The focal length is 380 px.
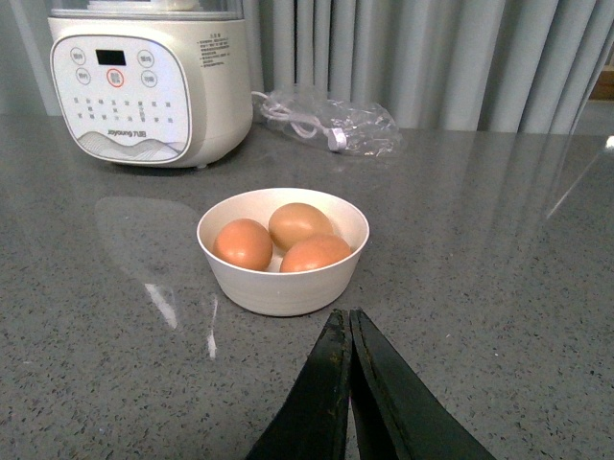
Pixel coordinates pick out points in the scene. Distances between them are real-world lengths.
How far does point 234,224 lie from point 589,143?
24.21 inches

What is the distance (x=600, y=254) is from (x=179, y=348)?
0.348 m

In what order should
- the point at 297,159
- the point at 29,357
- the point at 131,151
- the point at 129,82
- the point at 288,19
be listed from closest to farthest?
the point at 29,357 < the point at 129,82 < the point at 131,151 < the point at 297,159 < the point at 288,19

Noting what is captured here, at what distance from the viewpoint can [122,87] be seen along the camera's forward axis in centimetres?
39.1

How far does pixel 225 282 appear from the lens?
0.242 meters

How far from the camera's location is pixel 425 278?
11.57 inches

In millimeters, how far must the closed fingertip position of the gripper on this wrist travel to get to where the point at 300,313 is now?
152

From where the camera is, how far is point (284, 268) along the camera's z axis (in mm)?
243

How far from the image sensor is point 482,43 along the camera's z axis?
1.938ft

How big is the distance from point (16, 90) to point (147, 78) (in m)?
0.504

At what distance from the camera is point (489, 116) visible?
67.4 centimetres

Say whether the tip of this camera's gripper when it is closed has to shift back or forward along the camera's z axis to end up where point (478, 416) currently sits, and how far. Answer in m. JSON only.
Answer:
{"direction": "forward", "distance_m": 0.094}

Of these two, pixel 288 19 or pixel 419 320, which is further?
pixel 288 19

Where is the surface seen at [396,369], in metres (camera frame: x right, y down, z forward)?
(0.018, 0.027, 0.076)

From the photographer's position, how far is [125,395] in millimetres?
201

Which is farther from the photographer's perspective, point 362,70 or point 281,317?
point 362,70

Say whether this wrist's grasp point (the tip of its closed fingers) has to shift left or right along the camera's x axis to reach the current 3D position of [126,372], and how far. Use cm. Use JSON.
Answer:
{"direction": "left", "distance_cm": 11.0}

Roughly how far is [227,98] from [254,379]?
0.338 m

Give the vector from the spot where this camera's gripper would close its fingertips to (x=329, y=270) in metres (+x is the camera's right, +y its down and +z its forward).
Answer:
(0.005, -0.001, 0.125)

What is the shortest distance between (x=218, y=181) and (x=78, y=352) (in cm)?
25.9

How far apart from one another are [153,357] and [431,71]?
615mm

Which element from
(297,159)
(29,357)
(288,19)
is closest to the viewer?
(29,357)

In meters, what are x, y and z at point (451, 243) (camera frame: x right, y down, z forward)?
(0.127, 0.008, 0.338)

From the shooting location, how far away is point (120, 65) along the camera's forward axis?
0.380m

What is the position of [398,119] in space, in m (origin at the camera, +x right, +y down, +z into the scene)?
(0.162, -0.206, 0.680)

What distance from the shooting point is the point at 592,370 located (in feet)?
0.722

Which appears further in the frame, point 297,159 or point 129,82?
point 297,159
